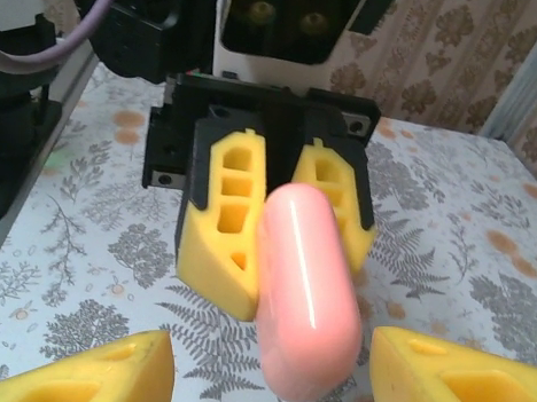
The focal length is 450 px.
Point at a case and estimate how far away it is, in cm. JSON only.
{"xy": [309, 289], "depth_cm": 11.5}
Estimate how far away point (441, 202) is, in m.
0.602
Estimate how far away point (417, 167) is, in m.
0.656
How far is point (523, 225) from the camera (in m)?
0.608
